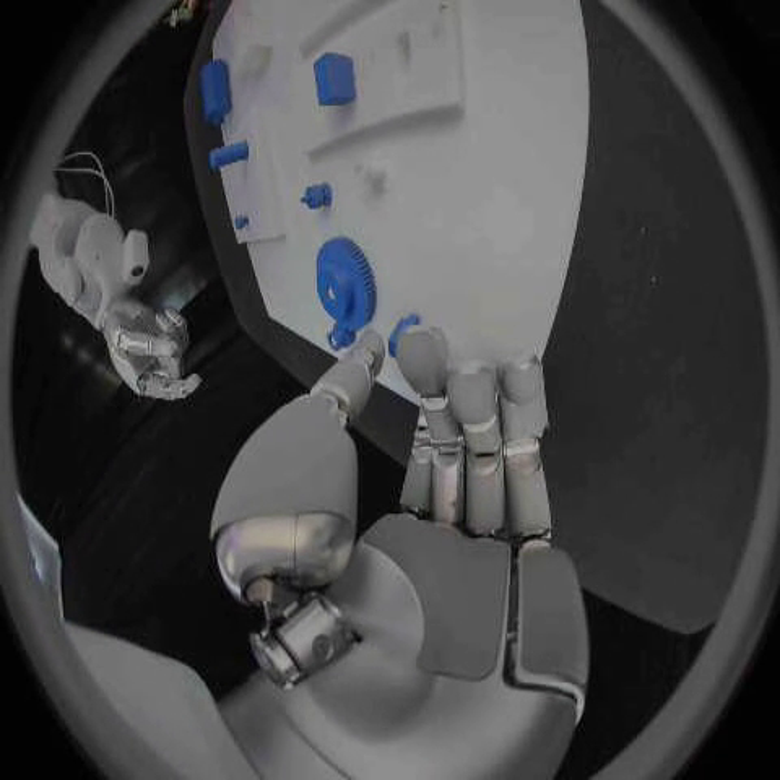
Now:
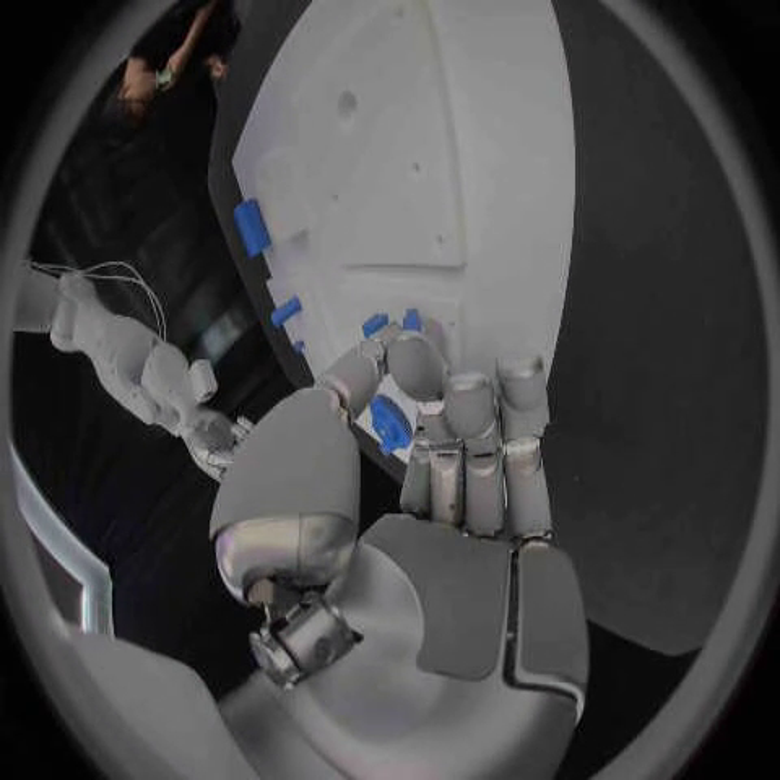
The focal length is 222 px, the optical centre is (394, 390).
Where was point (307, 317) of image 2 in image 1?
[255, 166]
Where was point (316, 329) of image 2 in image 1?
[262, 177]
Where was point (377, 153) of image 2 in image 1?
out of view
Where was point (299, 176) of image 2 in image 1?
out of view
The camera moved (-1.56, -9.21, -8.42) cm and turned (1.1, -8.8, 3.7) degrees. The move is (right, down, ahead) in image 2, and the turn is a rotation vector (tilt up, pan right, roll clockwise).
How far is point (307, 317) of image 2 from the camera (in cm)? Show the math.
Match in image 1: (255, 166)
Lens distortion: too large to triangulate
Depth by eye ~ 25.5 cm
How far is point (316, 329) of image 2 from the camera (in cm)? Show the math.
Match in image 1: (262, 177)
Lens distortion: too large to triangulate
Depth by eye ~ 25.7 cm
